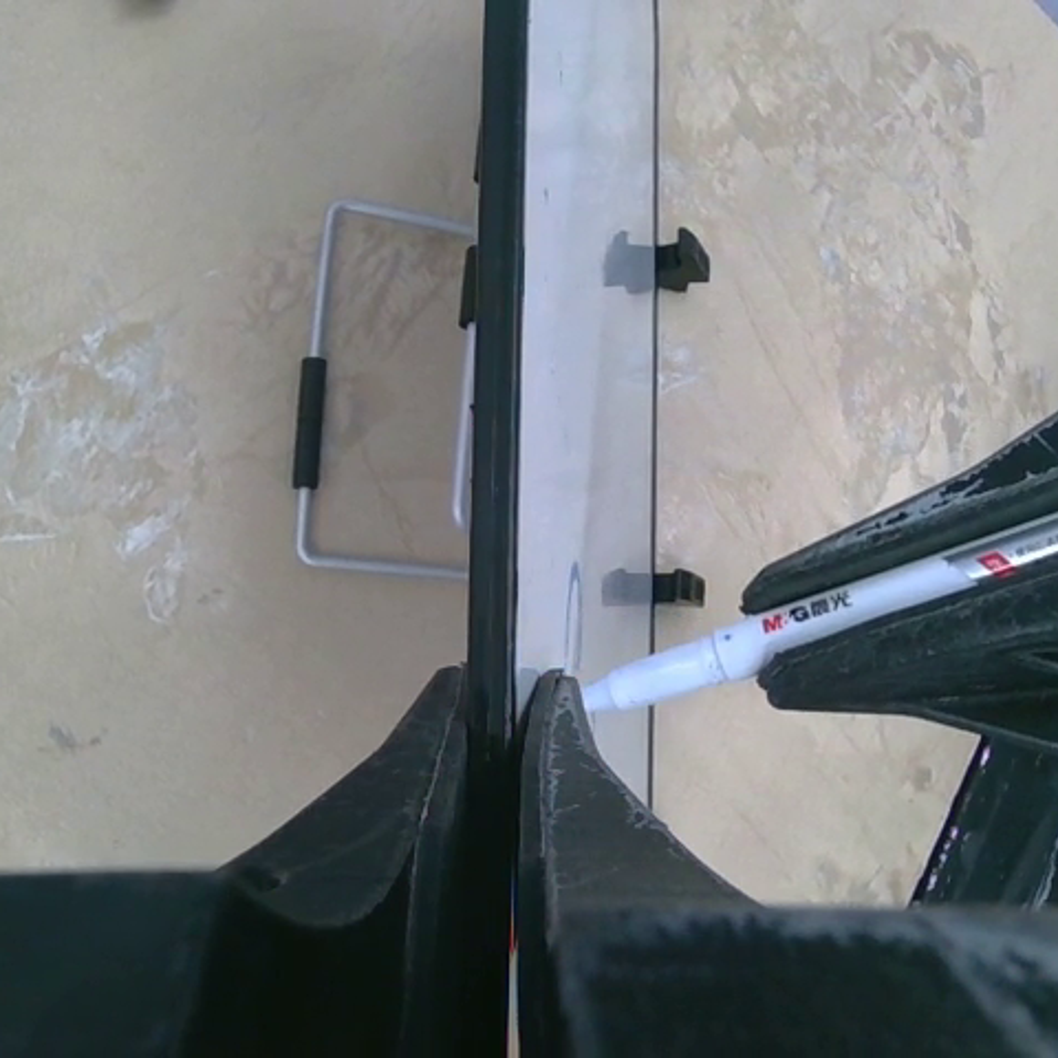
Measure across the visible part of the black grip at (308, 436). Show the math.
Physical size ≈ 5.3 cm
Edges: (304, 486), (315, 357)
Size in pixels = sqrt((315 - 304)^2 + (486 - 357)^2) = 129 px
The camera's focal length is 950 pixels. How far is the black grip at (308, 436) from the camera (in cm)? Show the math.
Depth = focal length * physical size / size in pixels = 950 * 5.3 / 129 = 39.0 cm
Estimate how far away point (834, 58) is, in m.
0.507
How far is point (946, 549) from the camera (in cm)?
15.1
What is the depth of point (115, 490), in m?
0.354
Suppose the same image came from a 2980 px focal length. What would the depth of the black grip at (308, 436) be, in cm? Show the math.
Depth = focal length * physical size / size in pixels = 2980 * 5.3 / 129 = 122.4 cm
